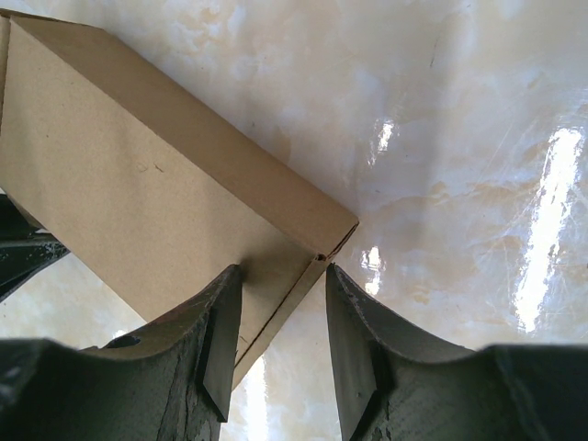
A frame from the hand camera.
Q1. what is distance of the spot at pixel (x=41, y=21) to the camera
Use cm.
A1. 16.9

